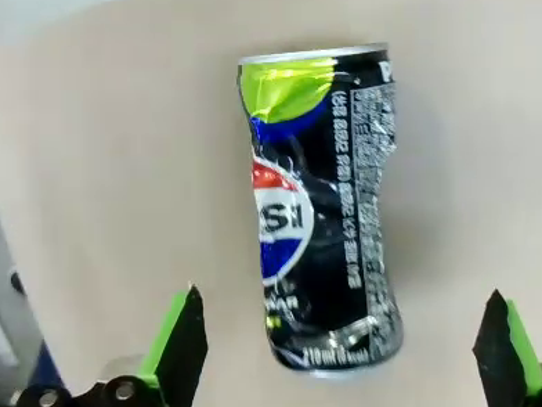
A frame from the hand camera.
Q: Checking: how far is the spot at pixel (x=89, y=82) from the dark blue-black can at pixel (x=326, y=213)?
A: 12.1 cm
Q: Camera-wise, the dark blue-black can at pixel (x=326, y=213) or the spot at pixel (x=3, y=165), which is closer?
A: the dark blue-black can at pixel (x=326, y=213)
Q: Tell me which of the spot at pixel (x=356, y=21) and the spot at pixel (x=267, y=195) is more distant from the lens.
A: the spot at pixel (x=356, y=21)
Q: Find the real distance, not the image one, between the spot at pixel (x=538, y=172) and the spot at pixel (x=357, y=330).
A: 10.3 cm
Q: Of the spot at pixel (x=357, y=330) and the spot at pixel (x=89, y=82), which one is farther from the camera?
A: the spot at pixel (x=89, y=82)
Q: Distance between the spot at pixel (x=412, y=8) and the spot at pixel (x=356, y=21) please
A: 2.3 cm
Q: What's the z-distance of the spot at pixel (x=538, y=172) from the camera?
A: 18.9 cm
